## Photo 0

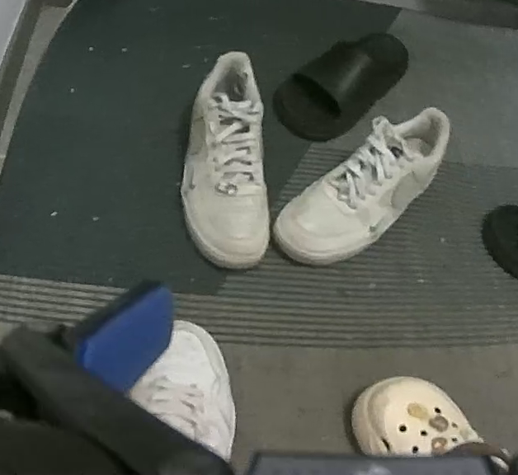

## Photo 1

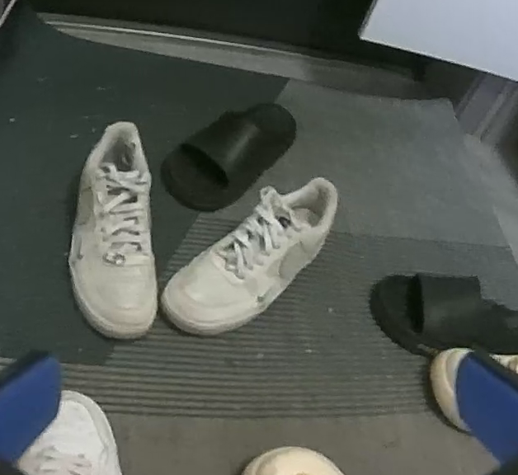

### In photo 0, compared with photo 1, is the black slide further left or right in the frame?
Right

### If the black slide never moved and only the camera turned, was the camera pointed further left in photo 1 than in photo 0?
No

